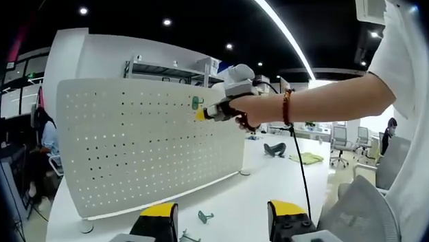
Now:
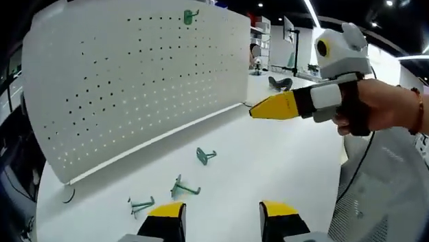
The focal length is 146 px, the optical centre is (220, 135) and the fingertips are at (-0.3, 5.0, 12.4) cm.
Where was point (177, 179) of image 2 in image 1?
[184, 232]
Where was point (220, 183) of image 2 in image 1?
[217, 238]
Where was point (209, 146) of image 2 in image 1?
[208, 209]
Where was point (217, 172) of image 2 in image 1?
[215, 230]
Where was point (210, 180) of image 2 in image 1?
[209, 235]
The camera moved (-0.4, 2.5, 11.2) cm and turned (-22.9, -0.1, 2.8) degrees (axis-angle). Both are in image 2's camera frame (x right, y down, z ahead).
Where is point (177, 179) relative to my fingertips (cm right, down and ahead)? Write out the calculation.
Match in image 1: (184, 232)
Lens distortion: too large to triangulate
Estimated depth: about 23.4 cm
Right of the camera: about -7.3 cm
Down from the camera: about 7.6 cm
Offset = (right, down, depth) - fingertips = (-7.3, 7.6, 23.4) - (-0.3, 5.0, 12.4) = (-7.0, 2.6, 11.0) cm
Between the fingers? no
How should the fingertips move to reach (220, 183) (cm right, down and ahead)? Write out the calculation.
Match in image 1: (217, 238)
Lens distortion: too large to triangulate
Estimated depth: about 25.0 cm
Right of the camera: about 0.0 cm
Down from the camera: about 8.6 cm
Offset = (right, down, depth) - fingertips = (0.0, 8.6, 25.0) - (-0.3, 5.0, 12.4) = (0.3, 3.6, 12.6) cm
Between the fingers? no
